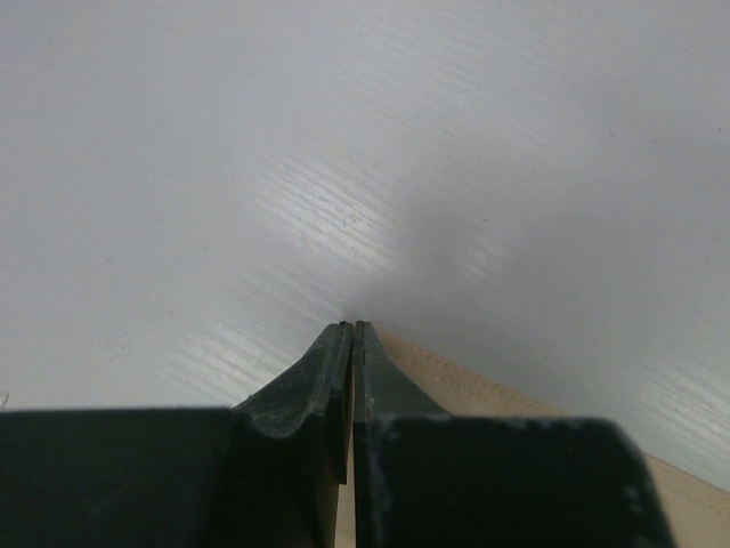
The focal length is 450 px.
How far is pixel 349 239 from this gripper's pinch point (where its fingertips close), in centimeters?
3.0

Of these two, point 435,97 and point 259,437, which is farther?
point 435,97

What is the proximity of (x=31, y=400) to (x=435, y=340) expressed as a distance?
16.0 centimetres

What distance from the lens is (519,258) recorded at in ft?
0.484

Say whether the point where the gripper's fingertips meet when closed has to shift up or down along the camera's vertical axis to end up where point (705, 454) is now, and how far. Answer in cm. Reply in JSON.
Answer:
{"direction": "down", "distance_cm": 4.2}

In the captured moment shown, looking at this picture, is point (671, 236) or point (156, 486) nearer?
point (156, 486)

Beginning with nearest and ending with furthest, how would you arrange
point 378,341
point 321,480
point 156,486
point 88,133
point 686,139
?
point 156,486 → point 321,480 → point 378,341 → point 686,139 → point 88,133

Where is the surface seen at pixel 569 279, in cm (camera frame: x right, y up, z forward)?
(6.6, 0.0, 14.6)

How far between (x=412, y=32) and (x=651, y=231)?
101mm

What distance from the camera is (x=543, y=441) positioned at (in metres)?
0.032

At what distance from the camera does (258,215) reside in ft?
0.515

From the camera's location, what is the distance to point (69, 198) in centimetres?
16.5

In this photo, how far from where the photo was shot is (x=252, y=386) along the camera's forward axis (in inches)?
6.39

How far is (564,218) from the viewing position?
14.5 centimetres

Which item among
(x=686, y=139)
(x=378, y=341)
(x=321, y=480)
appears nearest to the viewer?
(x=321, y=480)

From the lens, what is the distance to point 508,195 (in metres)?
0.147

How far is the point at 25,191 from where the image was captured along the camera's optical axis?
0.168 meters

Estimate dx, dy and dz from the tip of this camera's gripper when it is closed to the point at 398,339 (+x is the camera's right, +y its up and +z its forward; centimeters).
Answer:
(1.4, -0.5, 0.5)

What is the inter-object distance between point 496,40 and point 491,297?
84mm

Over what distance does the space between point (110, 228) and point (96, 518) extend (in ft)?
0.525

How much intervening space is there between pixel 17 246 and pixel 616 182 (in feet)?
0.713

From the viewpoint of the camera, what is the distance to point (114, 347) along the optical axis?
0.168 m

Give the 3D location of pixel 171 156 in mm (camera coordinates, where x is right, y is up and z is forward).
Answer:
(-71, 44, 159)

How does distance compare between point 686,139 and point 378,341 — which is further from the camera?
point 686,139

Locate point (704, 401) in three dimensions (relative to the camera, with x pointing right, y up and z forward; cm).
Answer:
(10.9, -4.0, 14.4)

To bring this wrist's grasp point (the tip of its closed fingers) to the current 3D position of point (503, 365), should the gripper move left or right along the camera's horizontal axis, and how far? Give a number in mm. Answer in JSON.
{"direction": "right", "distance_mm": 50}
